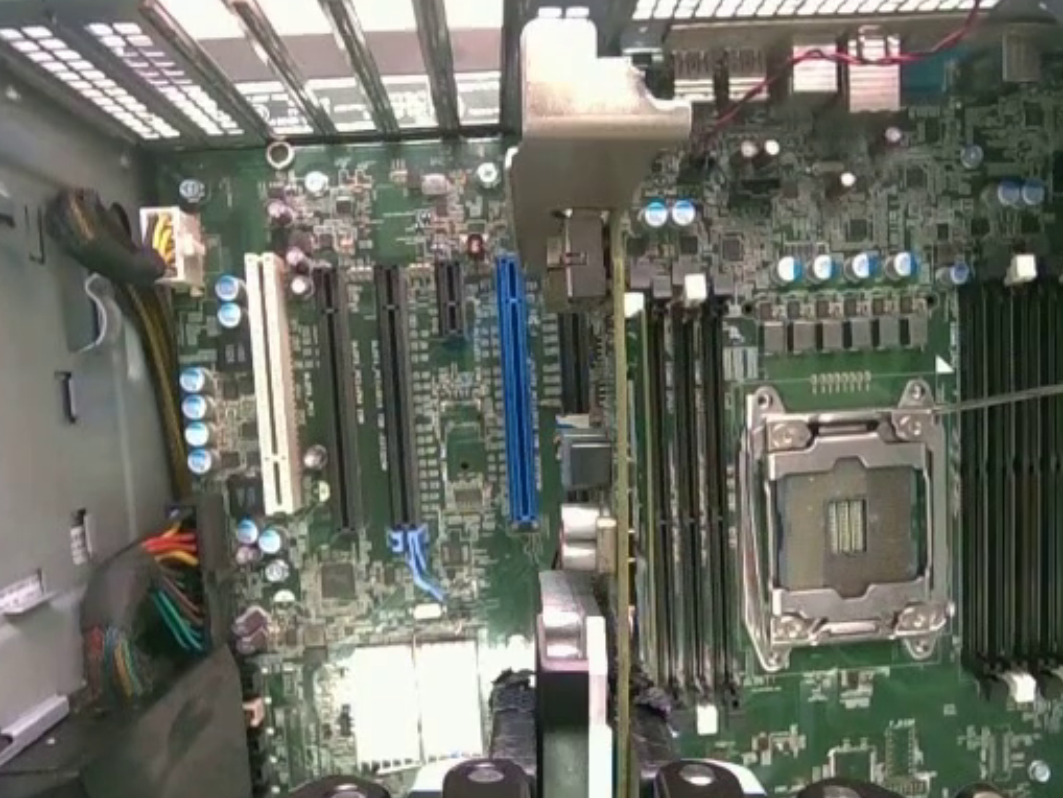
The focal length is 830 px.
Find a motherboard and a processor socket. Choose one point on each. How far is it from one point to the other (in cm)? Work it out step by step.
Motherboard: pixel (846, 272), depth: about 28.7 cm
Processor socket: pixel (842, 489), depth: about 29.3 cm
Difference across the image: about 7.6 cm
Depth difference = 29.3 - 28.7 = 0.6 cm
Distance = sqrt(difference across the image^2 + depth difference^2) = sqrt(7.6^2 + 0.6^2) = 7.6 cm
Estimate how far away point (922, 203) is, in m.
0.289
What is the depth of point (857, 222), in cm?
28.7
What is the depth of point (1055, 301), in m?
0.288
